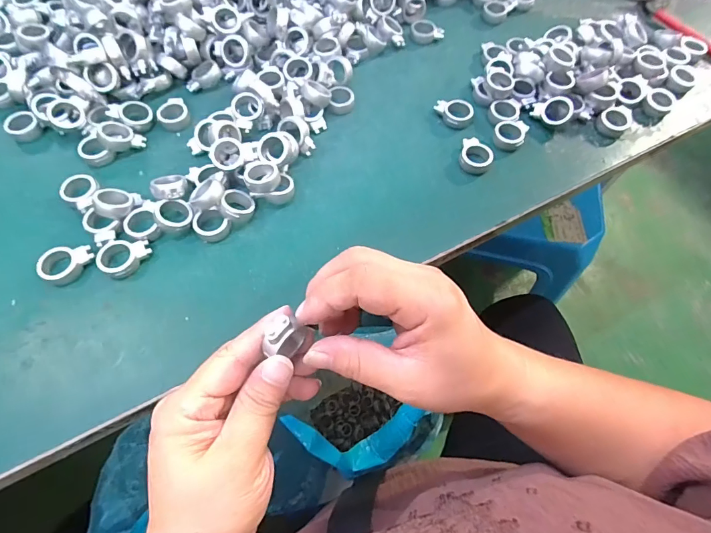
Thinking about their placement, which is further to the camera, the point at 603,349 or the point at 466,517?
the point at 603,349

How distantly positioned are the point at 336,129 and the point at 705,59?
37.6 cm

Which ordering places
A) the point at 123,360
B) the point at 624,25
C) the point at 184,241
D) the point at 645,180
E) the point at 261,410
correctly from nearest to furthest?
the point at 261,410
the point at 123,360
the point at 184,241
the point at 624,25
the point at 645,180

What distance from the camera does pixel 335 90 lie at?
351mm

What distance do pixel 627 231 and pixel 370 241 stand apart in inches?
44.61

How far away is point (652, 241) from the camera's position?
111.6 cm

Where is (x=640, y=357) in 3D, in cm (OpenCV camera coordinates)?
(72.5, 23.1, 100.1)

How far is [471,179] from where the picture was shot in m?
0.328

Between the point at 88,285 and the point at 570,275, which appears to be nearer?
the point at 88,285

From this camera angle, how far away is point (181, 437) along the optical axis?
184mm

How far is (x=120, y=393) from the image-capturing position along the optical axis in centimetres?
24.5

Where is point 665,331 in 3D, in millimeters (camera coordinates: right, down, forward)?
(816, 170, 1036)

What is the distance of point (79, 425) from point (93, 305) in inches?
3.07

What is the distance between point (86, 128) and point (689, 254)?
1.377 metres

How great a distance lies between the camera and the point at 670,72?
36.5 cm

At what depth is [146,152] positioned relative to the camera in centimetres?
33.3

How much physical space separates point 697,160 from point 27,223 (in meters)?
1.712

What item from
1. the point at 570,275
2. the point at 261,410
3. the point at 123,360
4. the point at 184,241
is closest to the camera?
the point at 261,410

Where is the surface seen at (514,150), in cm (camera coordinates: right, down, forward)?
(13.5, -9.9, 33.6)

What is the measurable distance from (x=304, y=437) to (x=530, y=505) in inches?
8.18

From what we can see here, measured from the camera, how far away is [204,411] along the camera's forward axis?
191 millimetres

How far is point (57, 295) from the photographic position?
0.897 ft

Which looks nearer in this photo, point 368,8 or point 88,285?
point 88,285
